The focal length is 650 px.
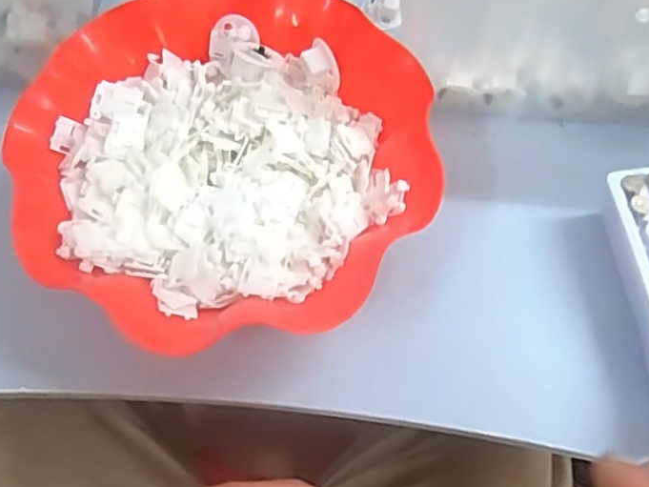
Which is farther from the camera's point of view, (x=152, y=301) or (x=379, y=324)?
(x=379, y=324)

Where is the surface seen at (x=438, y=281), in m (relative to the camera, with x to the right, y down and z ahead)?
(0.066, 0.021, 0.379)

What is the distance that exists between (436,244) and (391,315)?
0.05 m

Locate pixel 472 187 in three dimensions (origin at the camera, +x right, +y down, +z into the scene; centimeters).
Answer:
(9.0, -3.5, 39.4)

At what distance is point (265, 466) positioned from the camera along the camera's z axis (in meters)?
0.99

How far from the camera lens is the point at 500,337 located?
369mm

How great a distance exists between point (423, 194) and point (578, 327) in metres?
0.12

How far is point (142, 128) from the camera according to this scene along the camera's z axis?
1.212ft

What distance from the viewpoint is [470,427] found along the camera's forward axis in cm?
35.4

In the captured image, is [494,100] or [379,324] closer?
[379,324]

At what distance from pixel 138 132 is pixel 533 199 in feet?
0.78

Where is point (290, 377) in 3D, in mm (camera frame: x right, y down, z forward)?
(-18, 71, 354)

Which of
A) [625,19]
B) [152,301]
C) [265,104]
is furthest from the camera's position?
[625,19]

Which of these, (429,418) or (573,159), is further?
(573,159)

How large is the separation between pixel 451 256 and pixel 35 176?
0.767 ft

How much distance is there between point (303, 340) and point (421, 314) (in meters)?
0.07

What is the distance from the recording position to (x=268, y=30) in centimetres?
39.9

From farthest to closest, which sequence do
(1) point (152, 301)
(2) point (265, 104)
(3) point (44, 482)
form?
1. (3) point (44, 482)
2. (2) point (265, 104)
3. (1) point (152, 301)

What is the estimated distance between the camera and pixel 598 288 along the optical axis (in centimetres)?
36.8

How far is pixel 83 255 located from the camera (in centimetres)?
32.2

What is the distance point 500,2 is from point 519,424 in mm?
259

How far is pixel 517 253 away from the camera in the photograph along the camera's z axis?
38.1 centimetres

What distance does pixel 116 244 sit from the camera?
0.33 meters
